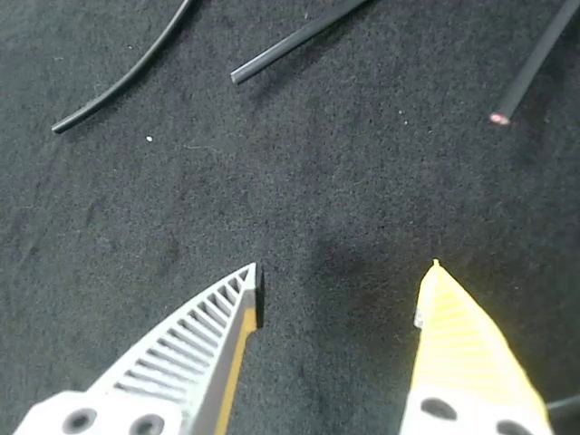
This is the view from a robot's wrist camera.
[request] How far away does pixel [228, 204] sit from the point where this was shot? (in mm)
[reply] 154 mm
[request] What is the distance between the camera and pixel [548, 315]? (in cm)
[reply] 11.8 cm
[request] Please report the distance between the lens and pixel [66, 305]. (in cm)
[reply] 17.5 cm
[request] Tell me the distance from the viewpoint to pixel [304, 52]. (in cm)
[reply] 15.0 cm
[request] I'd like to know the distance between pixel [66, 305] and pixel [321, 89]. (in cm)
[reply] 13.7 cm
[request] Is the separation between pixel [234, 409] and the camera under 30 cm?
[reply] yes
